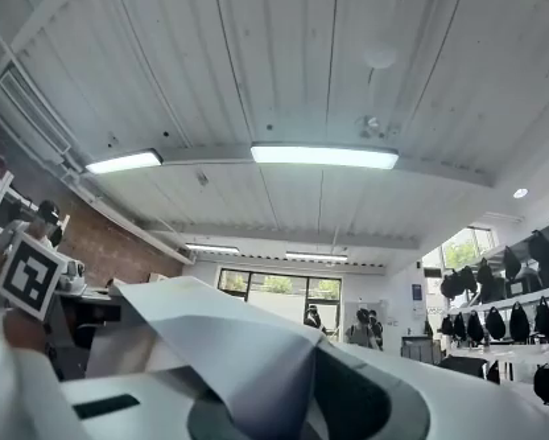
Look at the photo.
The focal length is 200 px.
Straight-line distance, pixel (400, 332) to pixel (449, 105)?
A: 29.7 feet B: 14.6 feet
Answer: B
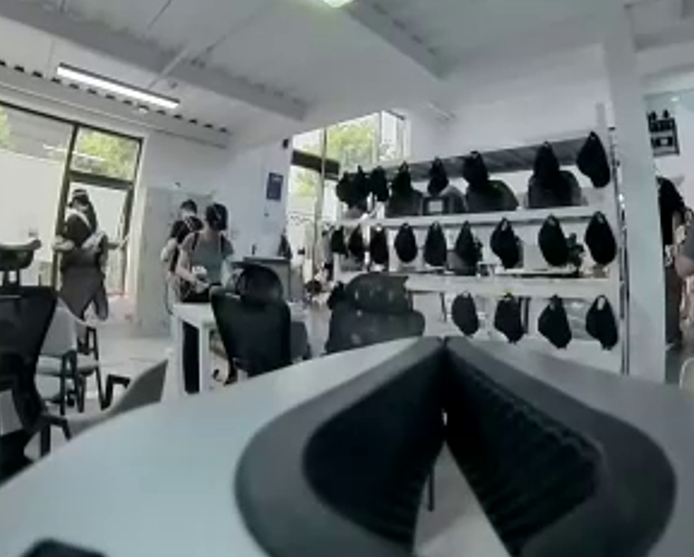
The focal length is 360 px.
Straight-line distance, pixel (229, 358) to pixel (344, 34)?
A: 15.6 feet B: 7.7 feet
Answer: B
